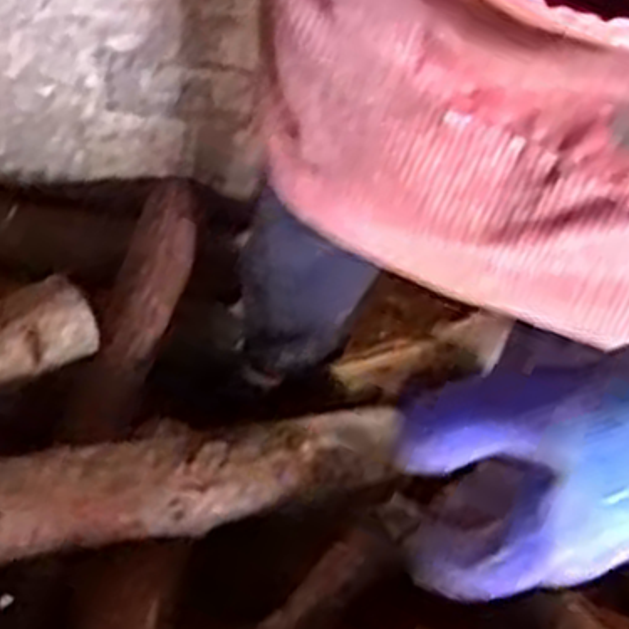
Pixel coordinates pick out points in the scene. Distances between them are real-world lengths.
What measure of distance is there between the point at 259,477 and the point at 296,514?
65mm

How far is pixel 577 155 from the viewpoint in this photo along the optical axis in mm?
737

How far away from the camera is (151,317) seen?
4.144 feet

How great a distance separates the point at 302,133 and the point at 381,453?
52.1 centimetres

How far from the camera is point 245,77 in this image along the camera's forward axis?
3.702 feet

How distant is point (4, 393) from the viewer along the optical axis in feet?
3.886

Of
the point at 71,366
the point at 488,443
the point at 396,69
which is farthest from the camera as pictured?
the point at 71,366

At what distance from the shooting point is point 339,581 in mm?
1221

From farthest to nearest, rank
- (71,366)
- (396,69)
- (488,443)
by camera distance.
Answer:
(71,366) > (396,69) > (488,443)

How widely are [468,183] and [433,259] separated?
0.552 feet

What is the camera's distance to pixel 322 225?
946mm

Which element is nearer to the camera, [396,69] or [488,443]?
[488,443]

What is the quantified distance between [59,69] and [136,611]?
18.91 inches

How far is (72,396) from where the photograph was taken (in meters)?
1.219

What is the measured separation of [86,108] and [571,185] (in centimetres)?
58.7

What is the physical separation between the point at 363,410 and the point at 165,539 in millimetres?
227

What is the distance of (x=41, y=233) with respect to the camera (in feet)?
4.565

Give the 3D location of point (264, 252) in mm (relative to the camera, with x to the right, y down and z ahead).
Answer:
(-44, -54, 1134)

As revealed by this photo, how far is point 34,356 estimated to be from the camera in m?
1.169

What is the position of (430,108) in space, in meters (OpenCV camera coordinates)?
(0.065, -0.117, 0.744)

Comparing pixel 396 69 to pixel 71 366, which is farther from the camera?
pixel 71 366

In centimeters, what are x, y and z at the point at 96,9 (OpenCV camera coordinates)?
(-17.9, -25.2, 105.1)
